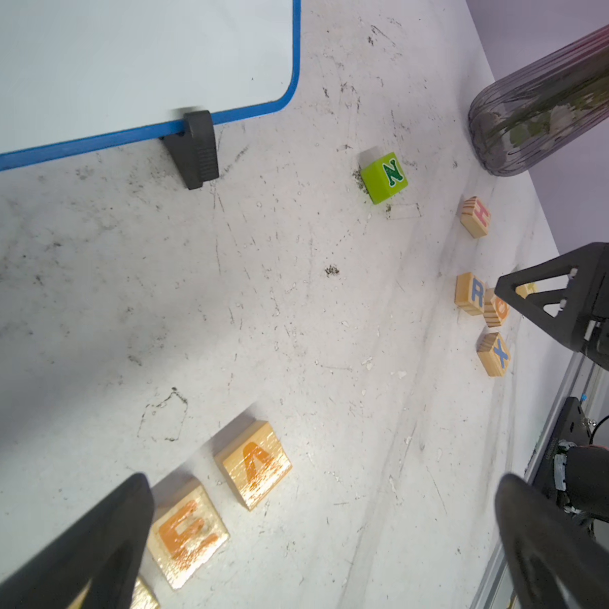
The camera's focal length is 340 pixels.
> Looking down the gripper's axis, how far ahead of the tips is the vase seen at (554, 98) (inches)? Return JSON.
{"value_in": 13.3}
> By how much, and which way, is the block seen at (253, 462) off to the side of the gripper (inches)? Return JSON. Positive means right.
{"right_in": -1.6}
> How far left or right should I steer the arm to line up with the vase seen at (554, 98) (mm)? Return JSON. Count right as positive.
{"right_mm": 233}
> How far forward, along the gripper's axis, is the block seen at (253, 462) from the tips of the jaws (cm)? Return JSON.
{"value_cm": 6.2}
